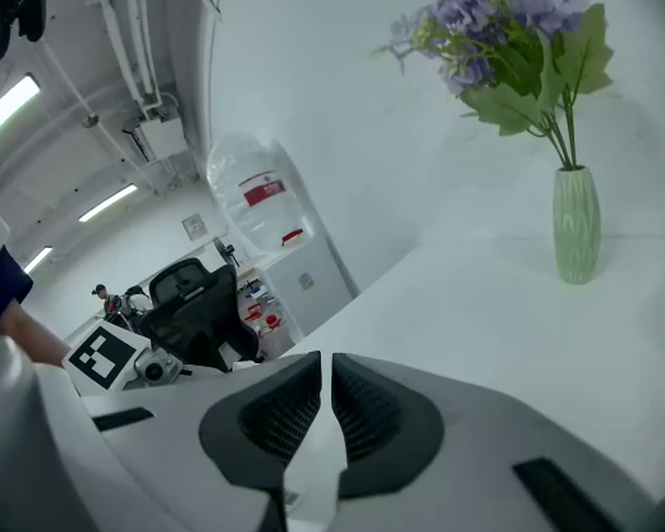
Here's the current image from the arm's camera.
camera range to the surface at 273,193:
0.73 metres
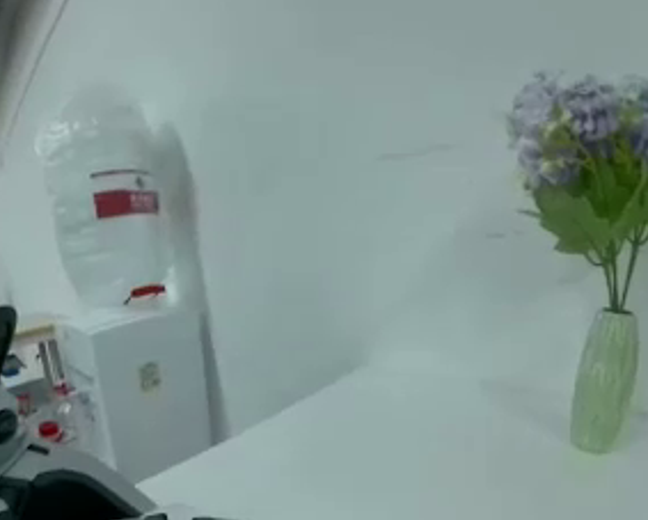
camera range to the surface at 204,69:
0.74 metres
